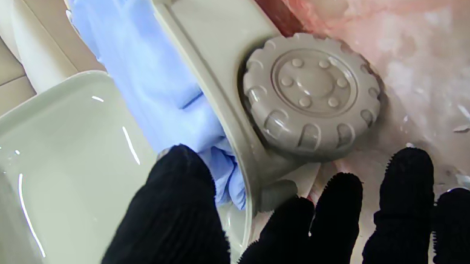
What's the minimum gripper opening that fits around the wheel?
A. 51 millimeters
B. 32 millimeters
A

